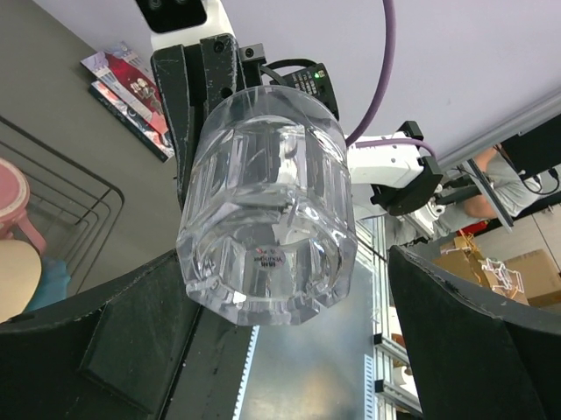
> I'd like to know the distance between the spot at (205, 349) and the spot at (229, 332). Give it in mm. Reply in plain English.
About 57 millimeters, straight-line.
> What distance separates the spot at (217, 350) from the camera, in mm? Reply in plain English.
604 millimeters.
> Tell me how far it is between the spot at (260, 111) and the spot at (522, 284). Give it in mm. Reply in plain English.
That's roughly 3994 millimeters.
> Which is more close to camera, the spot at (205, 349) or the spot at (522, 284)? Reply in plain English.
It's the spot at (205, 349).
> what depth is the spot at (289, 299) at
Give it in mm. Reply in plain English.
About 134 millimeters from the camera.
